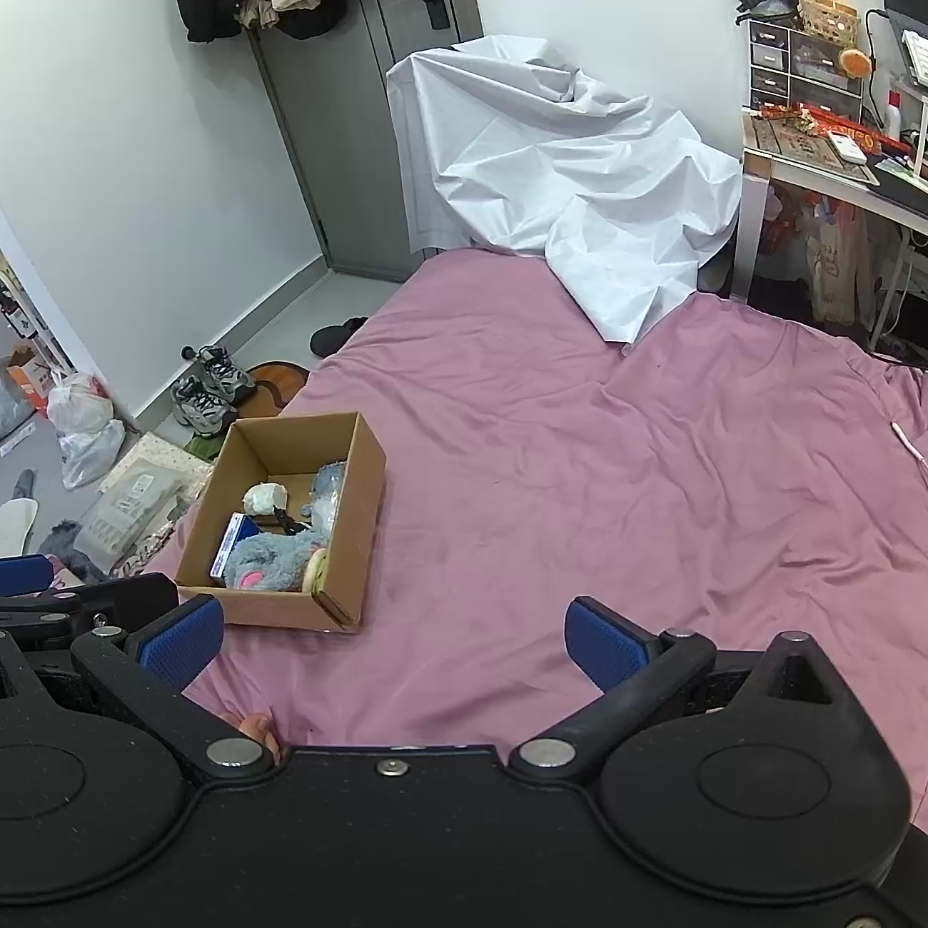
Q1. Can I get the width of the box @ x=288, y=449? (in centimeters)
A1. My estimate is 17.9 centimeters.

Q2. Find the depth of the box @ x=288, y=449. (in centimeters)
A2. Its depth is about 58.6 centimeters.

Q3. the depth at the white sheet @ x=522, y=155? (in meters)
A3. I'd estimate 0.818 meters.

